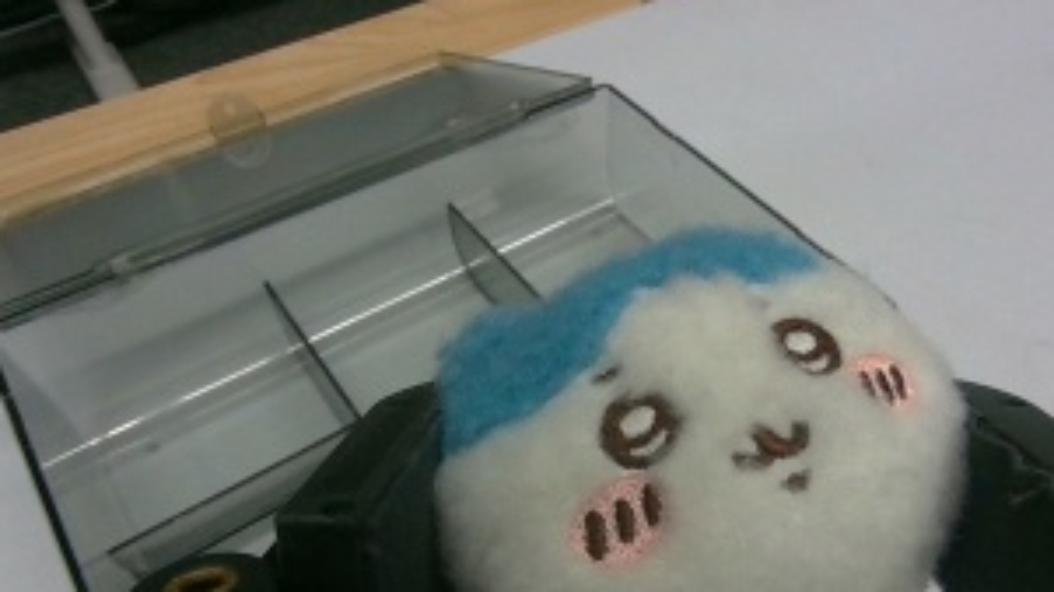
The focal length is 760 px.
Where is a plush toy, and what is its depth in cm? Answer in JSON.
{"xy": [702, 471], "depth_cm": 6.6}
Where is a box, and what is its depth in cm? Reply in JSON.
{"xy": [239, 292], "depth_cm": 21.3}
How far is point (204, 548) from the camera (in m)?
0.182
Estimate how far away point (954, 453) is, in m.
0.075
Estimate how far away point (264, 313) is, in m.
0.221
